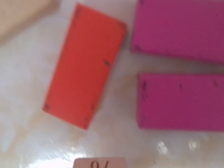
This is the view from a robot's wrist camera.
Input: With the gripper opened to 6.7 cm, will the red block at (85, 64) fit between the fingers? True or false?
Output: true
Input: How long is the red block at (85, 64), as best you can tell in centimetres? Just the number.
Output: 5.9
